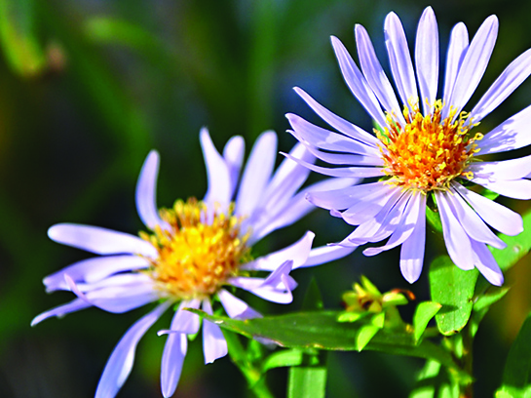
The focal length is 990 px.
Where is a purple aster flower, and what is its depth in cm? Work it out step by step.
Pixel: (192, 255)
Opposite edges: (34, 322), (353, 181)
Size in pixels = √((353 − 34)² + (322 − 181)²) = 349 px
Physical size ≈ 3.8 cm
Distance from the camera = focal length × physical size ÷ size in pixels = 990 × 3.8 ÷ 349 = 10.8 cm
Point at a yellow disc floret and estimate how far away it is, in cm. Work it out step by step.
Pixel: (196, 250)
Opposite edges: (162, 290), (231, 208)
Size in pixels = √((231 − 162)² + (290 − 208)²) = 107 px
Physical size ≈ 1.2 cm
Distance from the camera = focal length × physical size ÷ size in pixels = 990 × 1.2 ÷ 107 = 11.1 cm
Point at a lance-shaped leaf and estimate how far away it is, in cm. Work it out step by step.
Pixel: (331, 335)
Opposite edges: (189, 309), (450, 354)
Size in pixels = √((450 − 189)² + (354 − 309)²) = 265 px
Physical size ≈ 2.3 cm
Distance from the camera = focal length × physical size ÷ size in pixels = 990 × 2.3 ÷ 265 = 8.6 cm
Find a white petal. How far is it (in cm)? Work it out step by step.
Pixel: (99, 240)
Opposite edges: (47, 230), (156, 250)
Size in pixels = √((156 − 47)² + (250 − 230)²) = 111 px
Physical size ≈ 1.2 cm
Distance from the camera = focal length × physical size ÷ size in pixels = 990 × 1.2 ÷ 111 = 10.7 cm
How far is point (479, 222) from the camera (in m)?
0.088
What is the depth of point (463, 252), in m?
0.084
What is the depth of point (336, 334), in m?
0.086
